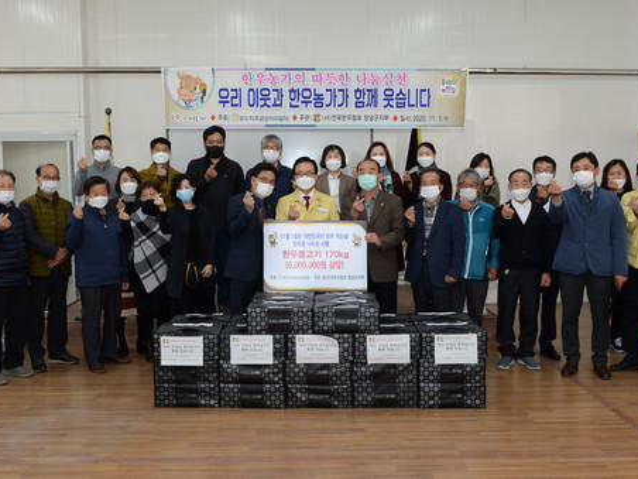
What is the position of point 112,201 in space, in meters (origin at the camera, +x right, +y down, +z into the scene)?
(-1.57, -0.29, 4.77)

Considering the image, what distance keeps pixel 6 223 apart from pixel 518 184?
3.45m

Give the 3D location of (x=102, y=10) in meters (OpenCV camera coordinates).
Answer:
(-2.44, -2.58, 7.11)

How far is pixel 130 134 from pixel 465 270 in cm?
441

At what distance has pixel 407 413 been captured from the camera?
12.3 ft

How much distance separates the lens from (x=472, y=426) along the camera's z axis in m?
3.56

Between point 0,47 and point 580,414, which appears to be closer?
point 580,414

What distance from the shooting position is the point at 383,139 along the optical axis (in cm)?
724

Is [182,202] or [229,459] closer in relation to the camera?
[229,459]

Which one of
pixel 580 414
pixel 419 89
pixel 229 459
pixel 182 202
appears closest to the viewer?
pixel 229 459

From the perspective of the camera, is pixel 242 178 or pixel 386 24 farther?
pixel 386 24

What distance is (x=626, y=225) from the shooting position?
14.3 ft

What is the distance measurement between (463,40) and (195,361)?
16.9 ft

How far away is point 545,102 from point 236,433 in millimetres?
5546

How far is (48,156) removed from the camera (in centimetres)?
719

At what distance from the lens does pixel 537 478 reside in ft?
9.65

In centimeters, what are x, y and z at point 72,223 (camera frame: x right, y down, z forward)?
(-173, -11, 443)

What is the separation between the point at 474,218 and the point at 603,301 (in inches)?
41.4

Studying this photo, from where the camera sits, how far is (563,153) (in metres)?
7.29

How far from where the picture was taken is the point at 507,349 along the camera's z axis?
15.4 feet

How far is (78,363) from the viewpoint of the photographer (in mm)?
4876

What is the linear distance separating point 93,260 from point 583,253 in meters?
3.45

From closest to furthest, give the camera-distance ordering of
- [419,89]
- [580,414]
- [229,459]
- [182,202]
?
[229,459], [580,414], [182,202], [419,89]
